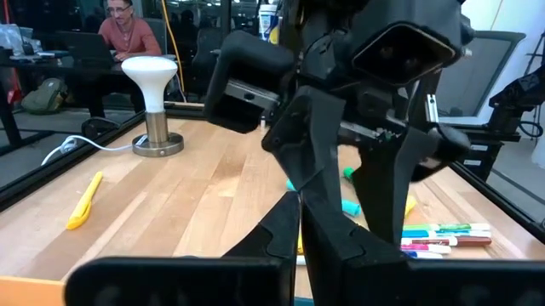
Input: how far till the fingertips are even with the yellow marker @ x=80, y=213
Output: Roughly 20.6 cm.
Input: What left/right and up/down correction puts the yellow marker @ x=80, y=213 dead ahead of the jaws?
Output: Jog 26.0 cm to the left and 13.4 cm down.
